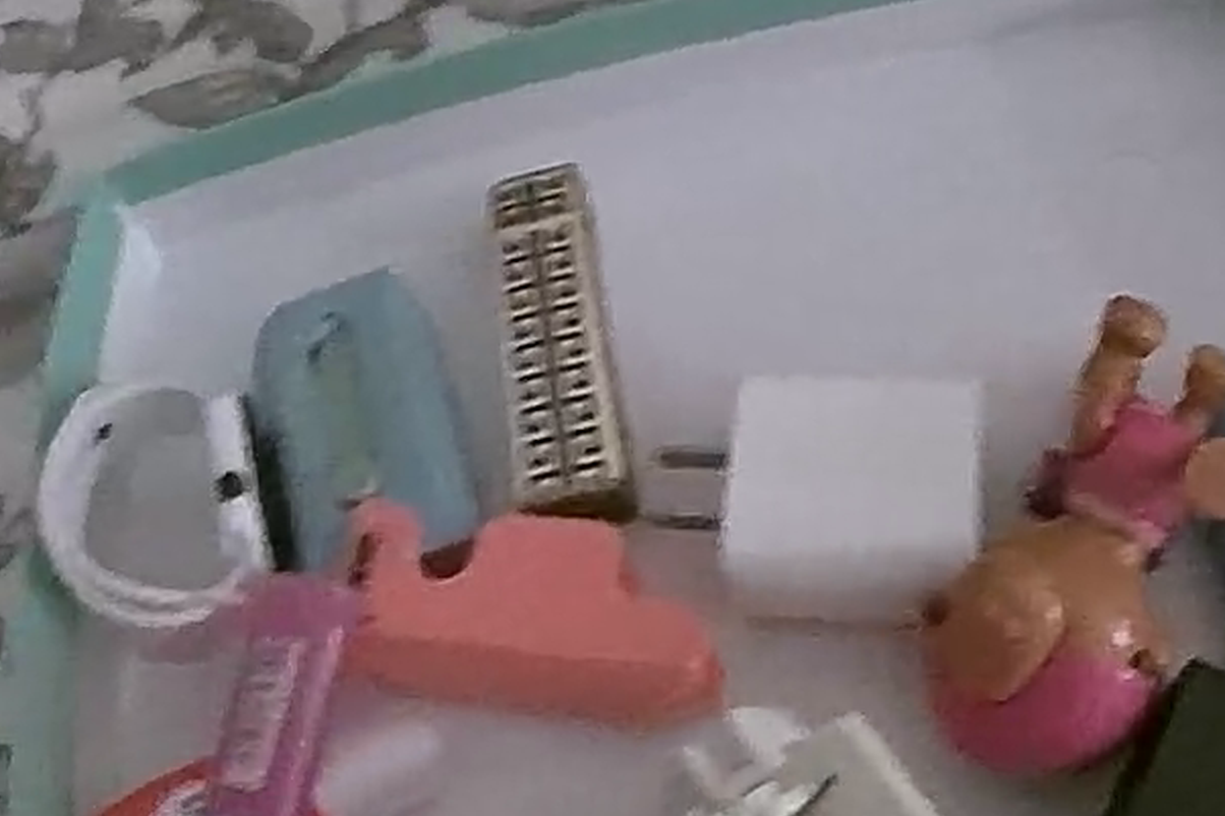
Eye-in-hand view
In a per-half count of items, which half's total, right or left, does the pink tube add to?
left
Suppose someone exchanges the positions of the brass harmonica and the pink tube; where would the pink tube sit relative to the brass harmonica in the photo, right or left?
right
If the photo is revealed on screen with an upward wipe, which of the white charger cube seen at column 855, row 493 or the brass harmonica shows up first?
the white charger cube
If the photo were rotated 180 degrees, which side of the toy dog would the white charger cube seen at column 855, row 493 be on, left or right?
right
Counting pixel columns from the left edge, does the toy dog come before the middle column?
no
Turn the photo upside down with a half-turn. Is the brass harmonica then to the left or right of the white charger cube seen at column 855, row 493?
right
